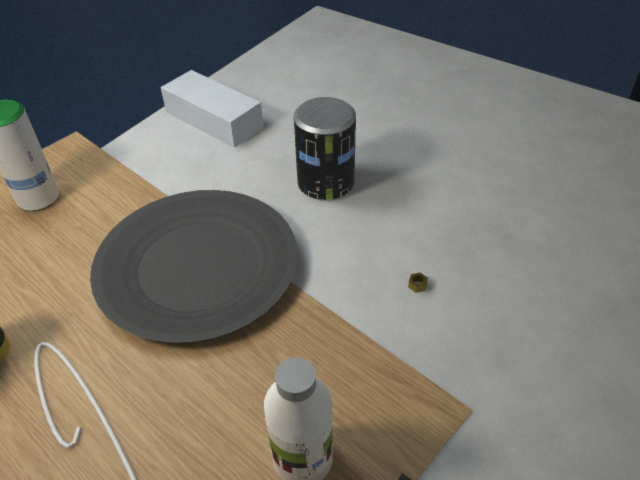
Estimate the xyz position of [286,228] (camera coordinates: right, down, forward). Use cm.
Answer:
(-3.9, -1.3, 72.8)

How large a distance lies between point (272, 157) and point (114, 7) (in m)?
2.12

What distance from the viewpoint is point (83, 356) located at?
2.059 ft

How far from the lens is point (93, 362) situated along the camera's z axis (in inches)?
24.50

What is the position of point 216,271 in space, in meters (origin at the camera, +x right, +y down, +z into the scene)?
(-0.117, 0.035, 0.699)

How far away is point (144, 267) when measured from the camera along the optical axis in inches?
27.76

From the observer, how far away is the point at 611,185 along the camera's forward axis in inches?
31.33

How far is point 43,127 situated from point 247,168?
1.45 metres

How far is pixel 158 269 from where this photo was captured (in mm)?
703

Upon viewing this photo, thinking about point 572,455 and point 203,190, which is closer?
point 572,455

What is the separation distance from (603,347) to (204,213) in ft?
1.54

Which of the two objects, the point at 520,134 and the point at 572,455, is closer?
the point at 572,455

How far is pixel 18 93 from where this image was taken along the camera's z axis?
2.16 m

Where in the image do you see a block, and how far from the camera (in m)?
(213,108), 0.858 m

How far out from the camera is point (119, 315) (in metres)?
0.64

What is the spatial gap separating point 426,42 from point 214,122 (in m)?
0.42

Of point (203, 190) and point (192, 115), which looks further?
point (192, 115)

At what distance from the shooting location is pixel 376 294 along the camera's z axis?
0.68m
